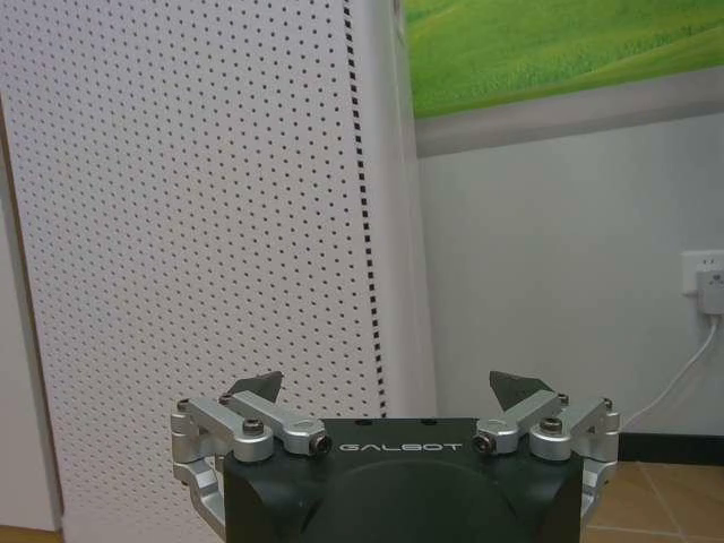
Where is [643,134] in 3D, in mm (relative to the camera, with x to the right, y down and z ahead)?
(544, -281, 857)

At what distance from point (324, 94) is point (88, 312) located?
0.440 meters

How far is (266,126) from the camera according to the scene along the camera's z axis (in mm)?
515

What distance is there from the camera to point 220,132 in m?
0.533

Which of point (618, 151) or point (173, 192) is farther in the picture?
point (618, 151)

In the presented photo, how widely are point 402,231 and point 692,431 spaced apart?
31.00 inches

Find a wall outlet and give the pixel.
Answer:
(712, 282)

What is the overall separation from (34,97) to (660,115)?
41.25 inches

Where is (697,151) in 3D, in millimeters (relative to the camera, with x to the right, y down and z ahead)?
(633, -242, 834)

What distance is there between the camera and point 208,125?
53.5 centimetres

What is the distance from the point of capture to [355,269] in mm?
505

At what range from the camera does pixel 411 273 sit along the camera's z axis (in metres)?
0.604

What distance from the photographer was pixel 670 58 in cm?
83.0

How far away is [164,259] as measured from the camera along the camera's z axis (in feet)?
1.882

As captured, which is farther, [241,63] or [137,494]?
[137,494]

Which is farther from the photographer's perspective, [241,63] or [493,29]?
[493,29]

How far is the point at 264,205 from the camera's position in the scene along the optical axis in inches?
20.81

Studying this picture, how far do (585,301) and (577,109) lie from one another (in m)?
0.390
